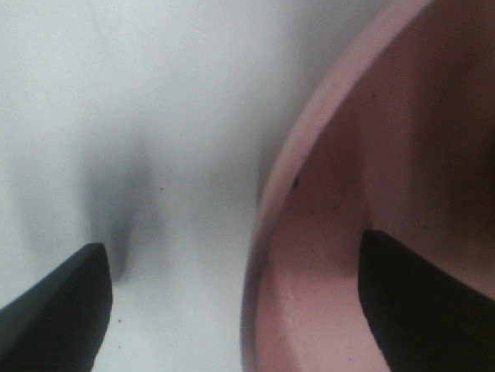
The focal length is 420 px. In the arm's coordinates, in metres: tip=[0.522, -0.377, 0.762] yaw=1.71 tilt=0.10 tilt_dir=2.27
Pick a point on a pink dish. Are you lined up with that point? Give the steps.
Pink dish: pixel (310, 183)
Going straight down, the gripper lands at: (224, 257)
Gap right in the image ≈ 0.024 m
Gap up in the image ≈ 0.025 m
Image right, in the arm's axes = (cos(yaw), sin(yaw)) = (cos(1.71), sin(1.71)) = (-0.139, 0.990)
Image up, in the arm's axes = (-sin(yaw), cos(yaw)) = (-0.990, -0.139)
Move = gap right × image right + gap up × image up = 0.024 × (-0.139, 0.990) + 0.025 × (-0.990, -0.139) = (-0.028, 0.020) m
Target = tip + move = (0.522, -0.377) + (-0.028, 0.020) = (0.494, -0.357) m
Distance to move = √((-0.028)² + 0.020²) = 0.034 m
Lined up (within 0.02 m)? 0.034 ≥ 0.02, so no
